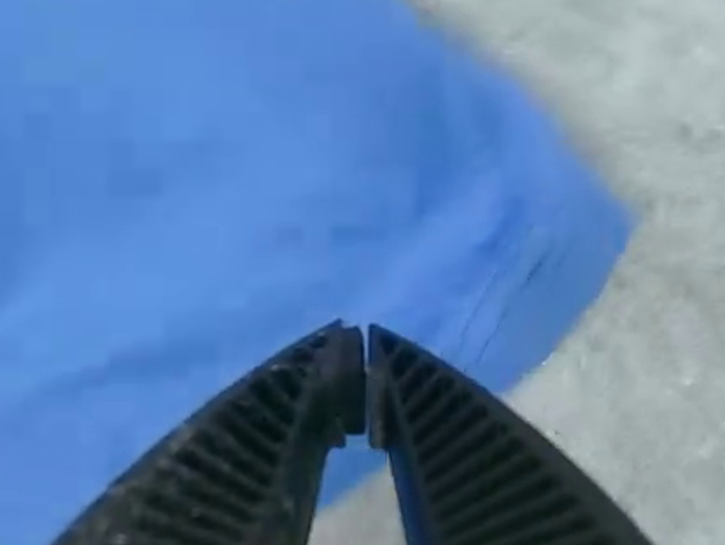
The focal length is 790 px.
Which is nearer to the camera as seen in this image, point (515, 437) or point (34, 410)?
point (515, 437)

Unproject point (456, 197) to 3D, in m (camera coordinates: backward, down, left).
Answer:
(-0.191, -0.018, -0.023)

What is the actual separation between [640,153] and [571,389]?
6.6 cm

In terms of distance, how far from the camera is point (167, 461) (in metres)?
0.100

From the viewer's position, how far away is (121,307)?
0.196 meters

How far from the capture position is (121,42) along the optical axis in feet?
0.568

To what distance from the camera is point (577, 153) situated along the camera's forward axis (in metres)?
0.189

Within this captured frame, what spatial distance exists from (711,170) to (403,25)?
85 mm

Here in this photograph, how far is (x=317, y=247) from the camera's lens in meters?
0.194

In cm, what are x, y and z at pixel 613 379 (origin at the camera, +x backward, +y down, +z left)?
(-21.3, 2.9, -6.8)

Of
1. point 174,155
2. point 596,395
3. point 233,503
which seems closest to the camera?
point 233,503

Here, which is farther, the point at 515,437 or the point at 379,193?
the point at 379,193

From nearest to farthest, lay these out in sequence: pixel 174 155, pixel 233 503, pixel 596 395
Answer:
1. pixel 233 503
2. pixel 174 155
3. pixel 596 395

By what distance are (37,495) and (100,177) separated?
8.7 cm

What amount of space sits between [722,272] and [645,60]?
2.40 inches

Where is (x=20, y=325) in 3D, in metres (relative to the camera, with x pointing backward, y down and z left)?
(-0.196, 0.012, 0.081)

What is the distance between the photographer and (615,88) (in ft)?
0.604

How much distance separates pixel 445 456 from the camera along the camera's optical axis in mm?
102

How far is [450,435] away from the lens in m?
0.107

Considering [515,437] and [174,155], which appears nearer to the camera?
[515,437]

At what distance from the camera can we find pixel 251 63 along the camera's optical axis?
176 mm
